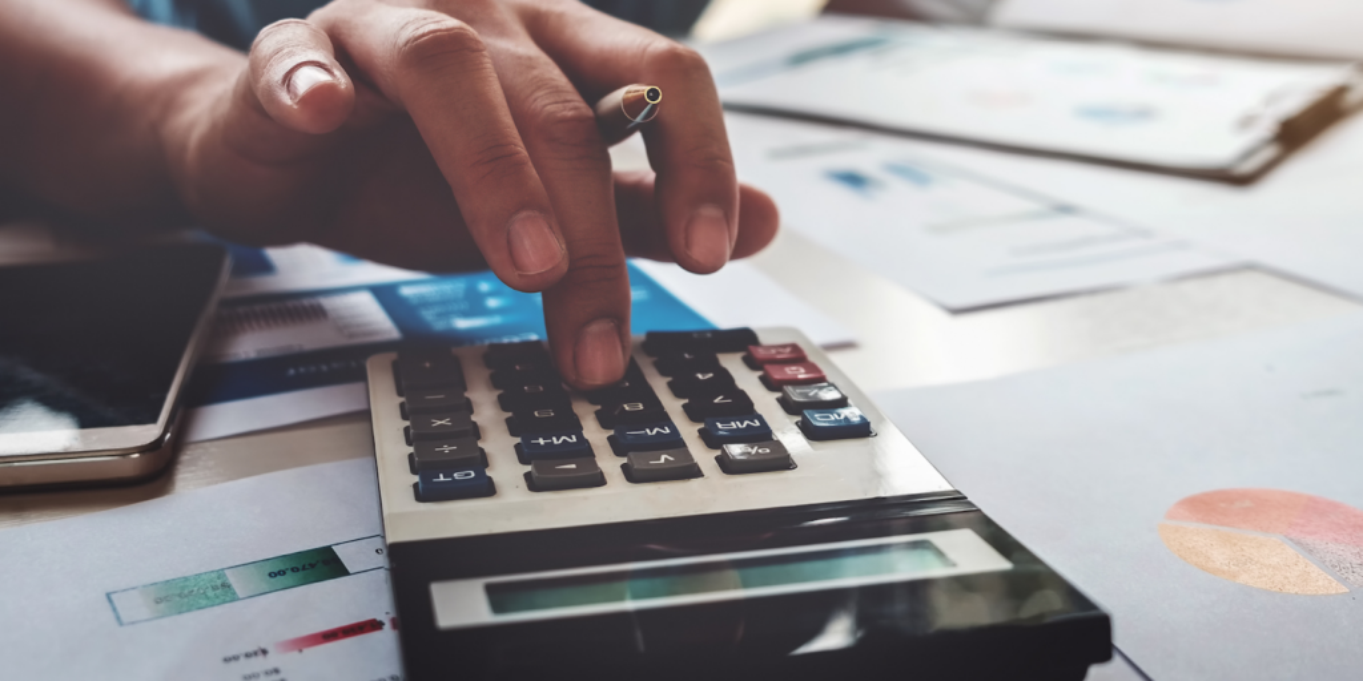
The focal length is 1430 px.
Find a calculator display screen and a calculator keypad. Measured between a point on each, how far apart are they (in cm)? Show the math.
Calculator display screen: at (715, 576), depth ≈ 25.5 cm
Calculator keypad: at (615, 411), depth ≈ 30.7 cm
Offset in the image plane ≈ 3.4 cm
Depth offset = 30.7 - 25.5 = 5.2 cm
Distance = √(offset in the image plane² + depth offset²) = √(3.4² + 5.2²) = 6.2 cm
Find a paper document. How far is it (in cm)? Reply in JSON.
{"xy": [945, 221], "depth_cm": 51.2}
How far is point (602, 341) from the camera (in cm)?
32.3
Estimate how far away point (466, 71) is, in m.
0.33
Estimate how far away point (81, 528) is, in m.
0.28
